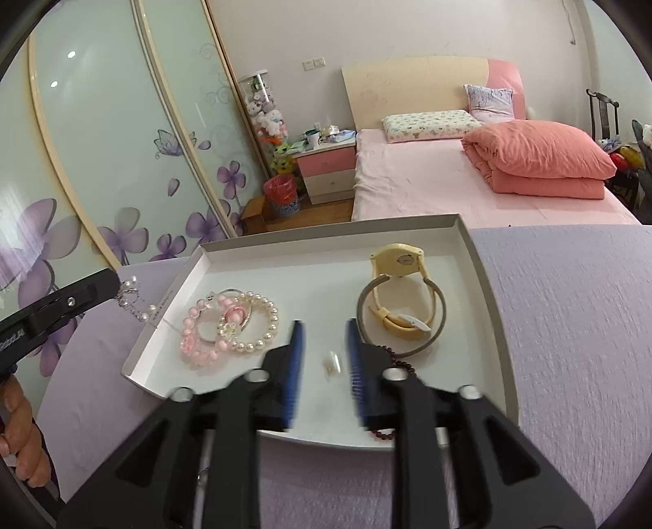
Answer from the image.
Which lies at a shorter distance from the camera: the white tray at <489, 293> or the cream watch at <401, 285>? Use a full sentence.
From the camera's viewpoint, the closer of the white tray at <489, 293> and the cream watch at <401, 285> is the white tray.

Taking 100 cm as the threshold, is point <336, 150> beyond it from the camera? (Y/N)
Y.

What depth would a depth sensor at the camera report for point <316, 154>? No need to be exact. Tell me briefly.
The distance between the lens and point <316, 154> is 171 cm.

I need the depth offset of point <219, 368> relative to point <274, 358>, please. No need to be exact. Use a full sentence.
The depth of point <219, 368> exceeds that of point <274, 358> by 11 cm.

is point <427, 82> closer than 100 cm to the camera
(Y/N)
N.

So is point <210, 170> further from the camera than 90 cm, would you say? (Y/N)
Y.

